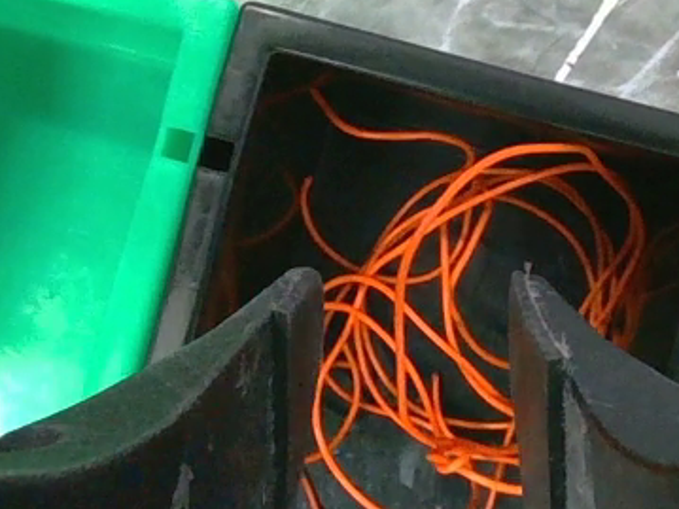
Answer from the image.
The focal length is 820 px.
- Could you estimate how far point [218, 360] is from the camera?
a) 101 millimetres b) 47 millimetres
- a
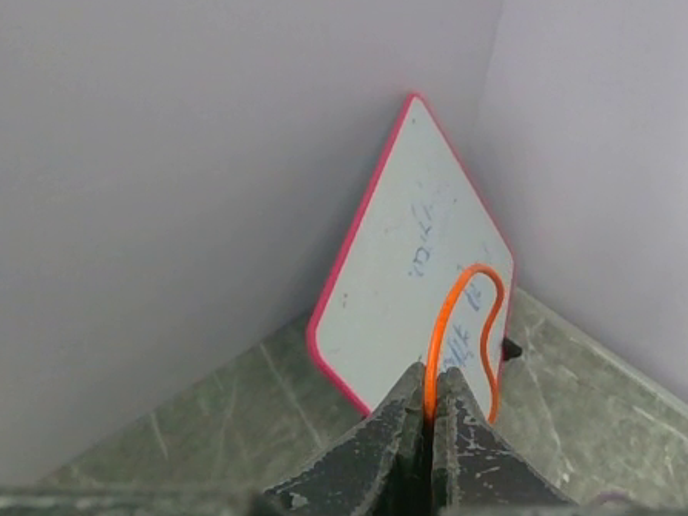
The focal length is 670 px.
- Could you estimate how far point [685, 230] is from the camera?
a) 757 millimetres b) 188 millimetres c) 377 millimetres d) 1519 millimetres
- a
